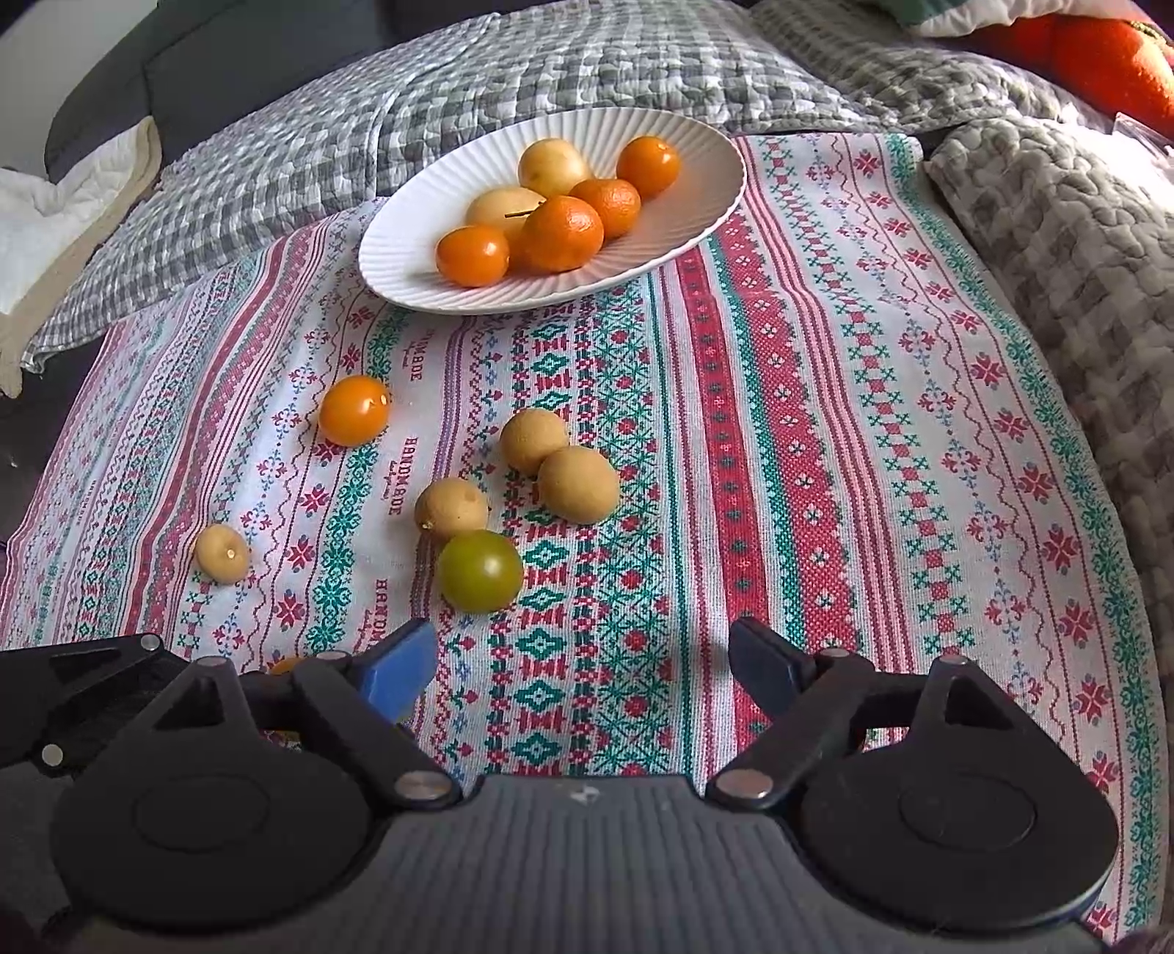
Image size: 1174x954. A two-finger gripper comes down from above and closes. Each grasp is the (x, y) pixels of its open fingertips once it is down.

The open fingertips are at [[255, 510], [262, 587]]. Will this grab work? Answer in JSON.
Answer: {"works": false, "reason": "slips"}

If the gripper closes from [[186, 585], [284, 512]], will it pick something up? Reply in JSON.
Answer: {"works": true}

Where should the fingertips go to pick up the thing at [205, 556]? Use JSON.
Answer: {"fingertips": [[212, 605], [255, 517]]}

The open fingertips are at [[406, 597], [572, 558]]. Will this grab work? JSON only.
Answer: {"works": true}

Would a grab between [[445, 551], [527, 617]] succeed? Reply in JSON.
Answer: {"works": false, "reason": "blocked"}

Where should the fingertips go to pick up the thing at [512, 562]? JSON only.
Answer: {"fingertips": [[434, 633], [536, 525]]}

